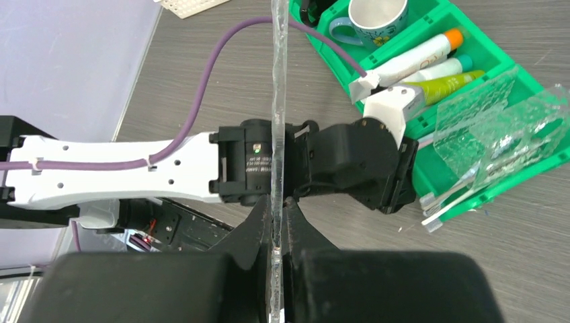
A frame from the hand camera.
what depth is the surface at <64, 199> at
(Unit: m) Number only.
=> 0.26
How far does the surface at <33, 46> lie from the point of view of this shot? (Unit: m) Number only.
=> 0.66
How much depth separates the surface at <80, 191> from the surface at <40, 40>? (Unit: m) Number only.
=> 0.41
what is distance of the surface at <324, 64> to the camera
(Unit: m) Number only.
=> 0.55
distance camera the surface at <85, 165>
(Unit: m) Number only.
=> 0.26
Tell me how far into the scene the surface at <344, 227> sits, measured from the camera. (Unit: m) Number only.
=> 0.48
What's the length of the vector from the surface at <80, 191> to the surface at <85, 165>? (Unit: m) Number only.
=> 0.02
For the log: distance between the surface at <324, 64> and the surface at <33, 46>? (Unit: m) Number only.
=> 0.66
